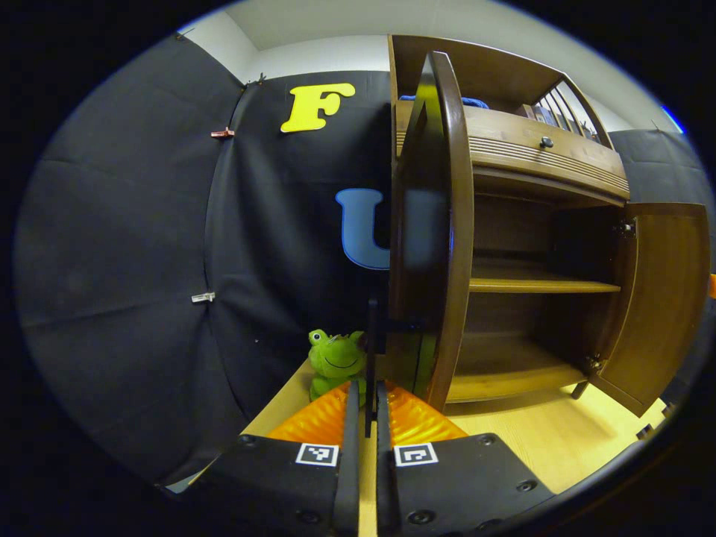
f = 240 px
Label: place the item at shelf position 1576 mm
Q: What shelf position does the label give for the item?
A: 1576 mm
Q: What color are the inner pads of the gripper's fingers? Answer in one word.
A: Orange
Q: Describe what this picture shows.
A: A wide-angle view from a gripper shows a wooden cabinet with its doors open, next to black cloth with a yellow F and a blue U and a green frog toy below them.
Q: Compare the depth of the spot at pixel (243,279) and the spot at pixel (186,153); which is closer to the camera?
A: The spot at pixel (186,153).
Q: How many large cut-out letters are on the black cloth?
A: Two letters
